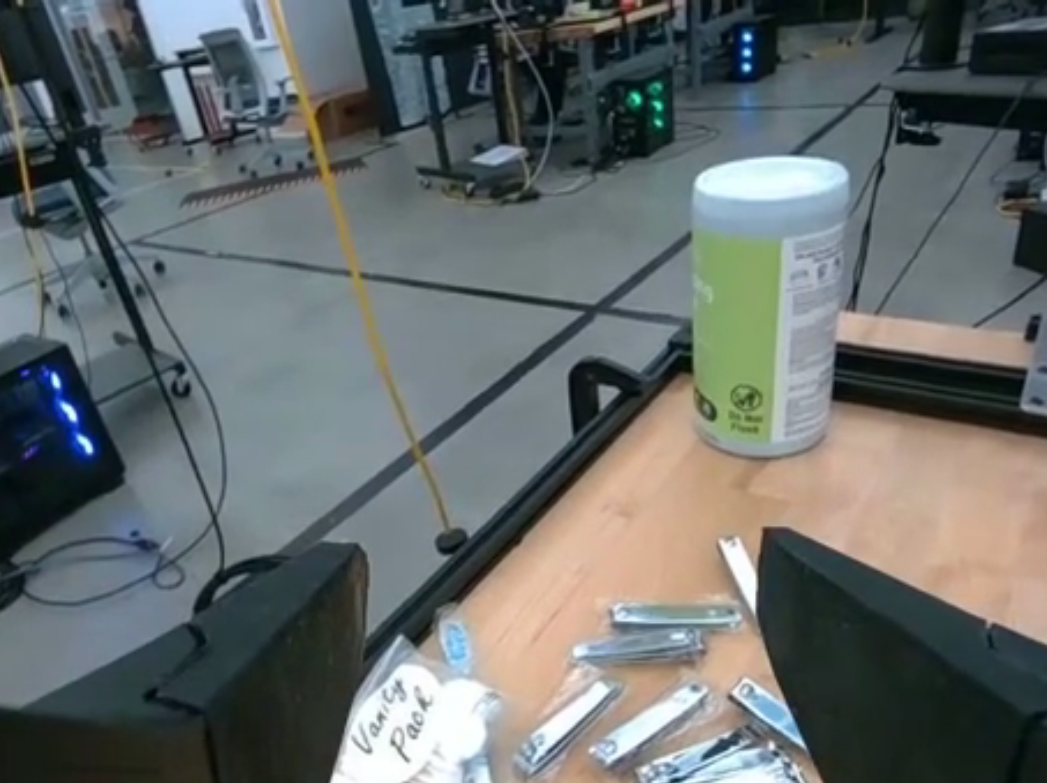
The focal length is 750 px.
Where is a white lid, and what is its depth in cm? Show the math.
Location: (770, 185)
Opposite edges: (694, 189), (847, 189)
Apparent span = 847 - 694 = 153 px
Physical span: about 10.0 cm
Distance = focal length * physical span / apparent span = 750 * 10.0 / 153 = 49.0 cm
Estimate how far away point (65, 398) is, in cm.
219.9
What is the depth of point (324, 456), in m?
2.320
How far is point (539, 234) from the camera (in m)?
3.807
